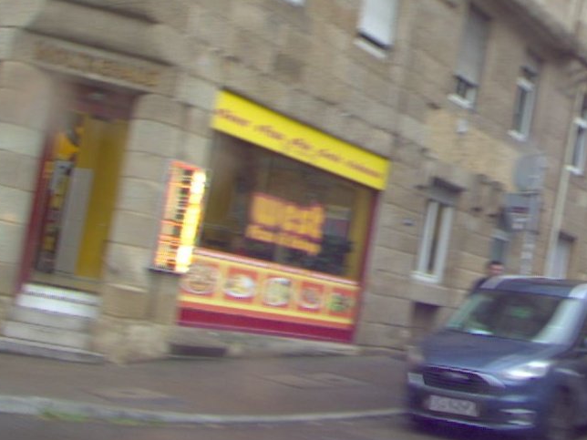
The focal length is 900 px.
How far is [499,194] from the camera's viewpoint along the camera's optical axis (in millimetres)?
17395

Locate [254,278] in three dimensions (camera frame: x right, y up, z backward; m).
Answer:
(-0.51, -0.80, -13.06)

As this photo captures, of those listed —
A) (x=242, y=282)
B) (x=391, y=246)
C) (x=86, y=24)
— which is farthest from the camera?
(x=391, y=246)

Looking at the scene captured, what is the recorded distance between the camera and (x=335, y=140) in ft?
45.5

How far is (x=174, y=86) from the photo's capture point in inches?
450

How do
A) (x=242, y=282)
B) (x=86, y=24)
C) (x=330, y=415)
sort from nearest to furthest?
(x=330, y=415) < (x=86, y=24) < (x=242, y=282)

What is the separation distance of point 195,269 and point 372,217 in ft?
12.3

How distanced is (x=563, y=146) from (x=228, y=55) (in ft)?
33.4

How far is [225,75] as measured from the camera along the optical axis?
1206cm

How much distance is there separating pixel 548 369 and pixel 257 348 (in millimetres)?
4948

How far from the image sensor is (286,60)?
12.8m

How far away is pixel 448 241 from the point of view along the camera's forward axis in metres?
16.8

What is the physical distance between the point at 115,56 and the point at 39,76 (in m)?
0.88

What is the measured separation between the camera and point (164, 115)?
1137 cm

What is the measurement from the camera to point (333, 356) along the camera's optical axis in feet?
46.2

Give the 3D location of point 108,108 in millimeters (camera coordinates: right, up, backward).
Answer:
(-2241, 1317, -12017)

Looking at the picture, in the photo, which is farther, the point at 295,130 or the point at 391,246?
the point at 391,246

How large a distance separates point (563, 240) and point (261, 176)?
7241mm

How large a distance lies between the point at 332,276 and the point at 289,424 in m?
6.12

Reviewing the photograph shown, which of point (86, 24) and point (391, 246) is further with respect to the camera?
point (391, 246)

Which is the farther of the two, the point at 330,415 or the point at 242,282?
the point at 242,282

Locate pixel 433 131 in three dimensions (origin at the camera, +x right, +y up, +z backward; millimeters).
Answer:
(2482, 1498, -15786)

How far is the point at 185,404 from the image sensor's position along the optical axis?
9.00 meters
